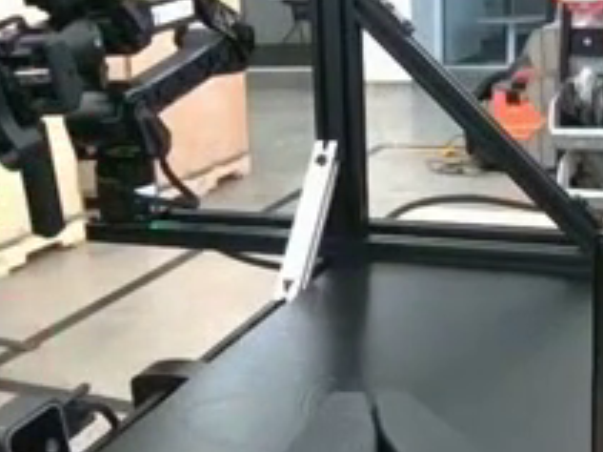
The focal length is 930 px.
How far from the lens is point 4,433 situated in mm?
437

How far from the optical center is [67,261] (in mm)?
3635

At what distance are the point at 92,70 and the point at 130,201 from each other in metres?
0.15

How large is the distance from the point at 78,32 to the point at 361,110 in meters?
0.25

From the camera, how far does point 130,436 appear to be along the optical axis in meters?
0.53

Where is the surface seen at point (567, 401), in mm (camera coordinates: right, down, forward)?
(153, 102, 534)

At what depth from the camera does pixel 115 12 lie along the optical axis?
0.81 m

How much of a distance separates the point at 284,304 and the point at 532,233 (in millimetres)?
231

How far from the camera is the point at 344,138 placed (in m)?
0.80

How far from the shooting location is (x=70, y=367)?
2.62m

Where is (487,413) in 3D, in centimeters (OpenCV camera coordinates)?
(10.6, 10.8, 52.9)

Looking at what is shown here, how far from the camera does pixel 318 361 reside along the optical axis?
24.04 inches

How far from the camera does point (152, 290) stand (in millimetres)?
3276

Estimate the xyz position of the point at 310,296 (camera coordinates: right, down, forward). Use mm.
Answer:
(6, 56, 736)

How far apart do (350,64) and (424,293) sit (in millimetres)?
203

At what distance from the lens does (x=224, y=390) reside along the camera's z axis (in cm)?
58.0
